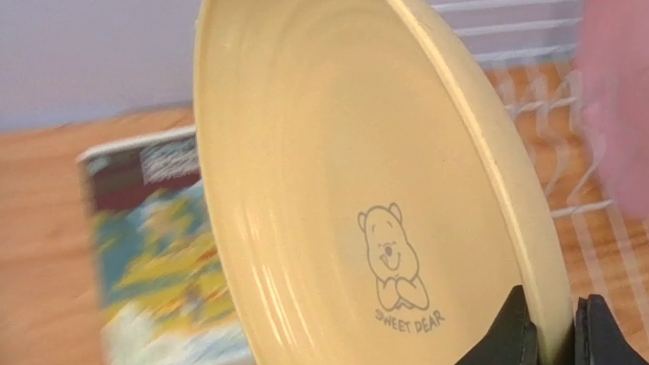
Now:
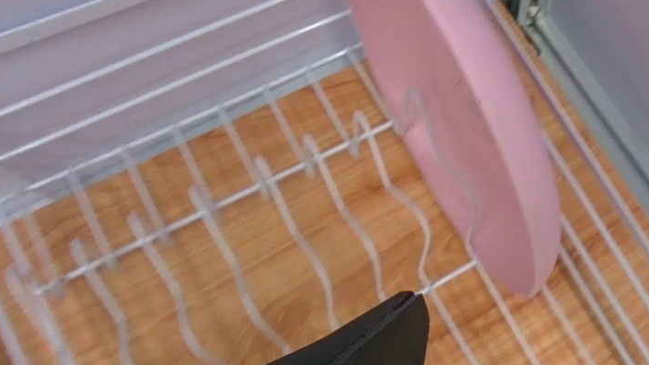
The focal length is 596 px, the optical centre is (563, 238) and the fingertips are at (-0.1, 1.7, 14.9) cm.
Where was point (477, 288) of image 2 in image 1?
[604, 225]
